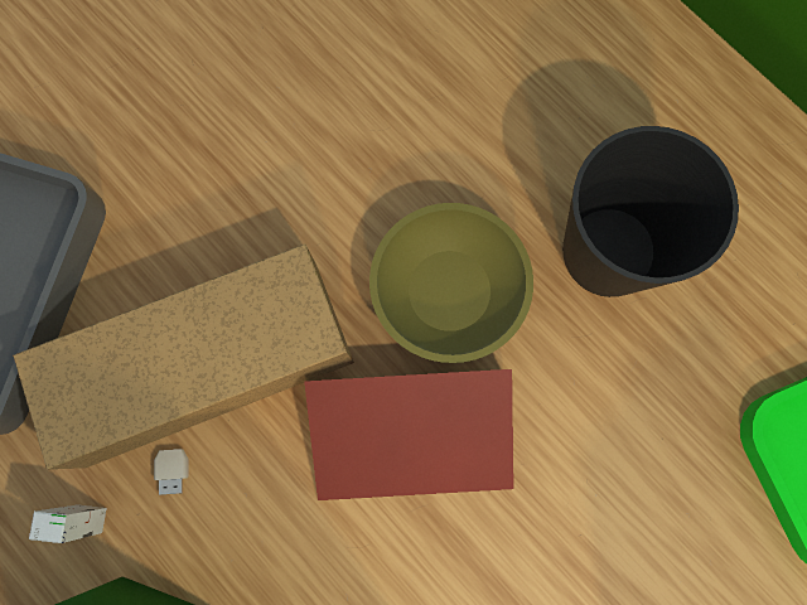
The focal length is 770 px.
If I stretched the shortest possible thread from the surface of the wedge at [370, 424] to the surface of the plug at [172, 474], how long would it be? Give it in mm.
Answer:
80 millimeters
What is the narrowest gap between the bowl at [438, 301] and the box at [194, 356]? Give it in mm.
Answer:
24 millimeters
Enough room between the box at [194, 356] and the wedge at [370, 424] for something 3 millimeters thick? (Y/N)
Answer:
Y
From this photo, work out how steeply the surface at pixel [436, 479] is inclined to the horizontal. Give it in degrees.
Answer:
30°
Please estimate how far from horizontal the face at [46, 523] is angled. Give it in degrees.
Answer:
0°
